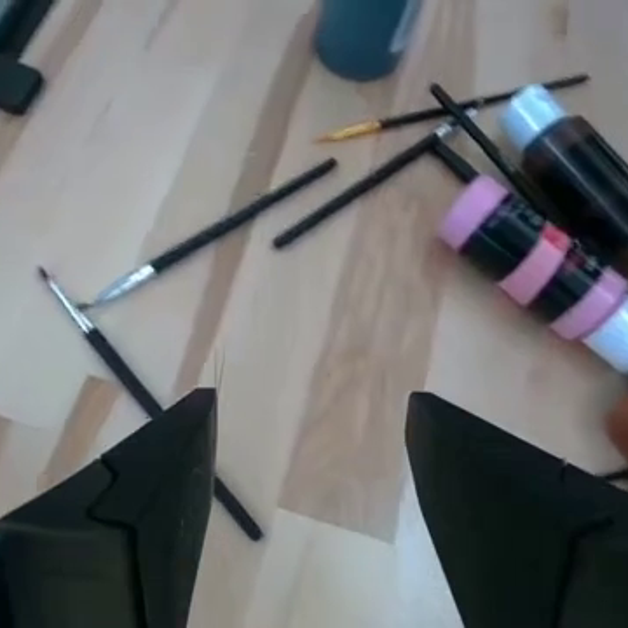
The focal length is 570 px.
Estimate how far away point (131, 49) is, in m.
0.295
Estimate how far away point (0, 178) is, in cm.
25.9
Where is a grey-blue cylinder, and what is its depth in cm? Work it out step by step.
Position in the image: (367, 27)
Edges: (314, 40), (409, 40)
Apparent size = 409 - 314 = 95 px
True size ≈ 4.8 cm
Depth = focal length * true size / apparent size = 570 * 4.8 / 95 = 28.8 cm
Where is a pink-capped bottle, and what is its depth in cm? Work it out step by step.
Position in the image: (557, 279)
Edges: (531, 309), (582, 245)
Apparent size = sqrt((582 - 531)^2 + (309 - 245)^2) = 82 px
True size ≈ 3.3 cm
Depth = focal length * true size / apparent size = 570 * 3.3 / 82 = 22.9 cm
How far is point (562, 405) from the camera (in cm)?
24.0
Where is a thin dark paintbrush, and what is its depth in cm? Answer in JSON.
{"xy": [142, 395], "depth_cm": 22.4}
